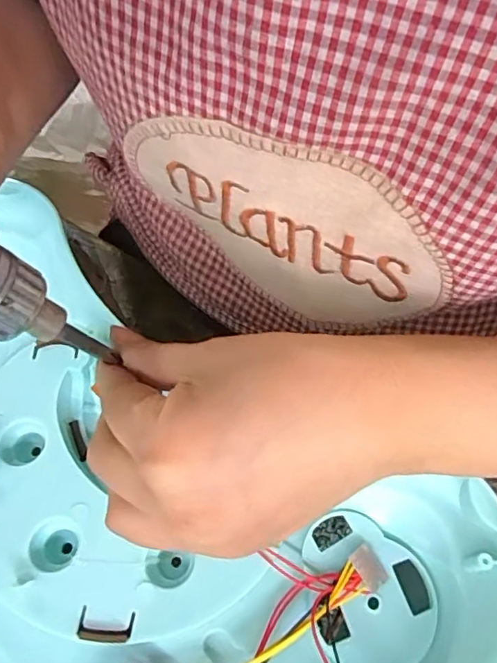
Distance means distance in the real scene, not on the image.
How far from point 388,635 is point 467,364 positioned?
12.7cm

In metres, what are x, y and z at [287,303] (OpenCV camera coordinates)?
(0.018, -0.013, 0.236)

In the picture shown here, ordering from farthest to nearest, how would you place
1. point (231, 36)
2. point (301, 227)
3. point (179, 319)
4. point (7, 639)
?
1. point (179, 319)
2. point (7, 639)
3. point (301, 227)
4. point (231, 36)

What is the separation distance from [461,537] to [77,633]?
0.163m

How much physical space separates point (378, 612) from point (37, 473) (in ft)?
0.535

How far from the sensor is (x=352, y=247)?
0.186m

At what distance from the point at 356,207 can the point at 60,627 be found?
0.663ft

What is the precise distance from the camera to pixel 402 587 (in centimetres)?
21.6

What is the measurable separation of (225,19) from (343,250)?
0.083m

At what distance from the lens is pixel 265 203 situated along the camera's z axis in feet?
0.619

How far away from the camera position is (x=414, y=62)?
128mm

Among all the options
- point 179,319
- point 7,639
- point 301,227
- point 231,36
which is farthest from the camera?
point 179,319

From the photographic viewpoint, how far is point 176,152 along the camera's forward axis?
0.186 metres

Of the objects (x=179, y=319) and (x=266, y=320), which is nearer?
(x=266, y=320)

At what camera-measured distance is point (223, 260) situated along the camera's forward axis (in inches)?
9.97

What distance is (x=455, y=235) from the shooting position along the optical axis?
15.5cm

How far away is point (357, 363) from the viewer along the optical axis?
0.526ft

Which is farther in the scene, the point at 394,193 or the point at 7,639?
the point at 7,639

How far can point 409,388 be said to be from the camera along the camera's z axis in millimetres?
156

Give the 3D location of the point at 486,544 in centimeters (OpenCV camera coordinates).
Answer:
(9.8, 8.8, 20.4)

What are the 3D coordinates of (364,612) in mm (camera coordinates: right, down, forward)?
(49, 118, 212)

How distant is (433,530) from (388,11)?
19.6 centimetres
